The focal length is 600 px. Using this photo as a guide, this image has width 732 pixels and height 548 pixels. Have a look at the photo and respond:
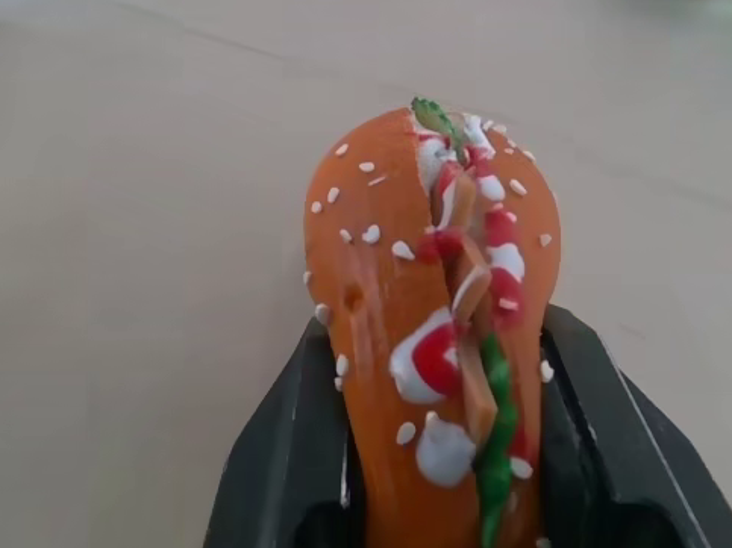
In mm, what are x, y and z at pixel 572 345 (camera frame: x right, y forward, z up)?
(25, 72, -9)

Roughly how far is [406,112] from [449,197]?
0.023m

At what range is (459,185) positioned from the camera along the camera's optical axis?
73mm

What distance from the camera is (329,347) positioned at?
75 mm

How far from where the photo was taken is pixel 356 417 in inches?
2.51

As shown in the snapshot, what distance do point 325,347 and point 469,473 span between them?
0.024m

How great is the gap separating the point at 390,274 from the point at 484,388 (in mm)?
16

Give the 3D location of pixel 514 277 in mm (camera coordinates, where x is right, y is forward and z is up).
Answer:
(17, 69, 0)

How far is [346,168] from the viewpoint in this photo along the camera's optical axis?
0.265 feet

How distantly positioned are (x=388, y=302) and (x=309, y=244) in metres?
0.020

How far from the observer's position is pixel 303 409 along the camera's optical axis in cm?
6.5

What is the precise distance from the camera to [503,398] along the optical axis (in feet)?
0.206

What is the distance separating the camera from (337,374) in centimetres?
7.0

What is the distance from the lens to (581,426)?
63 mm

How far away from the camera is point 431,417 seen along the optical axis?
61mm

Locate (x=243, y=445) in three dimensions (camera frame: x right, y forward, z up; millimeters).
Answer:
(-13, 62, -18)
